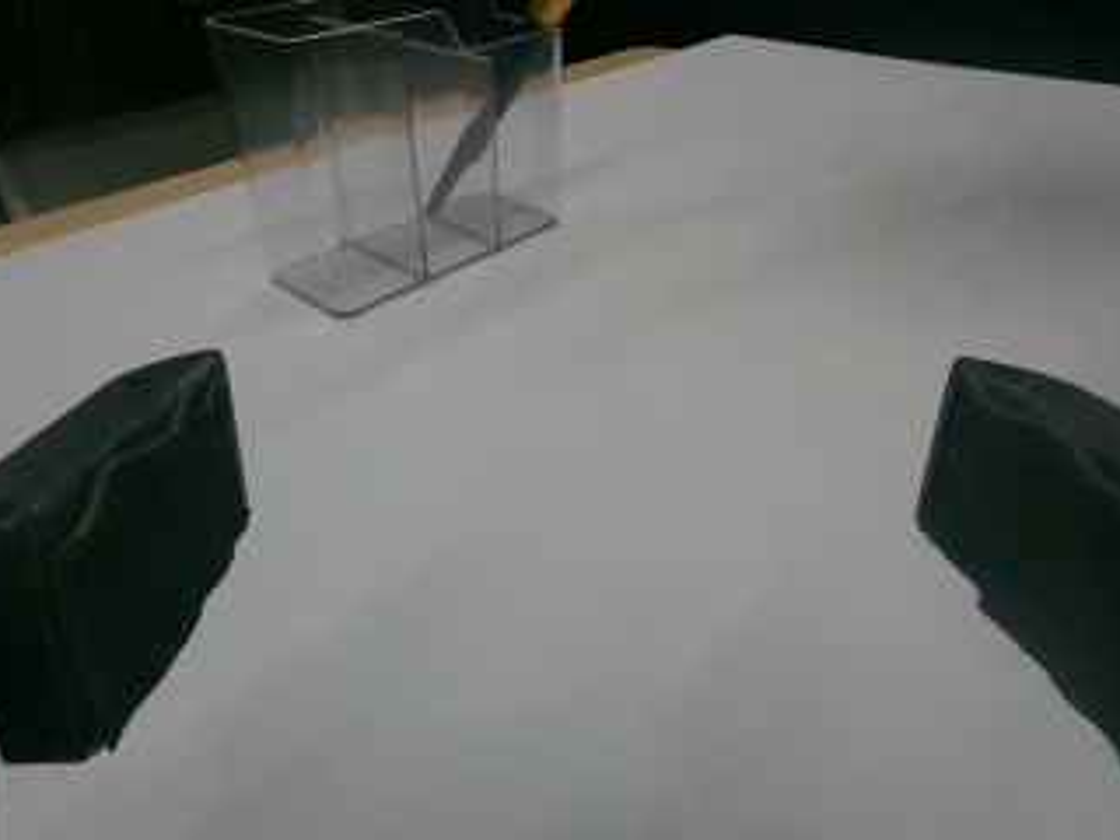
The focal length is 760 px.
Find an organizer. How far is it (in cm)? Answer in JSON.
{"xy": [390, 96], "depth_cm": 26.9}
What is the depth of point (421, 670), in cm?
17.1
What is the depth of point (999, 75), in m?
0.592
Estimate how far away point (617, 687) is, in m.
0.166
